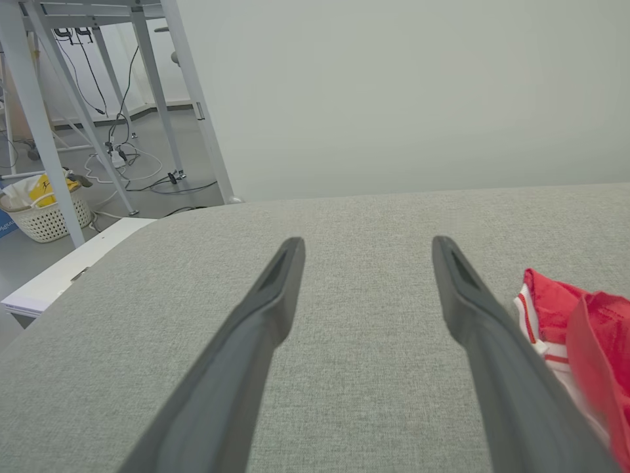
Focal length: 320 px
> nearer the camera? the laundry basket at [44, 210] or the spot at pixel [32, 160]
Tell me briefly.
the laundry basket at [44, 210]
